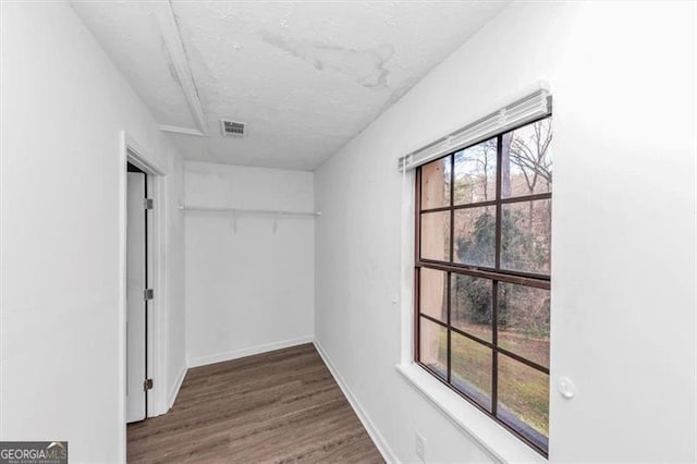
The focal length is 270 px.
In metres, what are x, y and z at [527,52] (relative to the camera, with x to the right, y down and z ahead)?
(0.65, -0.65, 0.97)

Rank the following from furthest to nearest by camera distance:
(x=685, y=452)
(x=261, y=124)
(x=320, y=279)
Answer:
(x=320, y=279), (x=261, y=124), (x=685, y=452)

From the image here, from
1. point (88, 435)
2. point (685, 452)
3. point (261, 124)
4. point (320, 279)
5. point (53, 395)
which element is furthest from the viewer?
point (320, 279)

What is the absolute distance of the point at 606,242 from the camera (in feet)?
2.53

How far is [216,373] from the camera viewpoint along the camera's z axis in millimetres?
2992

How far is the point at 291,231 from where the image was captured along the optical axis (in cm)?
367

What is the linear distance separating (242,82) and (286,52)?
1.30 ft

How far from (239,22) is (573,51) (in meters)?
1.22

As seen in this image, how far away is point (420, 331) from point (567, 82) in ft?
4.70

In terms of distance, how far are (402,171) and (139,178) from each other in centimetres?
212

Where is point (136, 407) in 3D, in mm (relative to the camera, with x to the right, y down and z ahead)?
(-1755, 1458, 2227)

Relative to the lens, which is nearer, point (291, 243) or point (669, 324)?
point (669, 324)

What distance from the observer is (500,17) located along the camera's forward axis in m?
1.06

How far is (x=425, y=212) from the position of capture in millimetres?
1687

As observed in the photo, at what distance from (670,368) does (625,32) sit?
0.88 m

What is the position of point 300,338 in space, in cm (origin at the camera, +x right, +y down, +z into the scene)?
(-67, 148, 374)

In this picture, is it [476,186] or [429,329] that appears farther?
[429,329]

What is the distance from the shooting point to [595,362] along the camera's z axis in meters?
0.79

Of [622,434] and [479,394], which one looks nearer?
[622,434]

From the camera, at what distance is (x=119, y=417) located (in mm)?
1455

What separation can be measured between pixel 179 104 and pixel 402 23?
5.04 ft

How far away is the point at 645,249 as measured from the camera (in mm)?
697

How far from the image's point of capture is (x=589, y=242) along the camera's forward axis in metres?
0.81
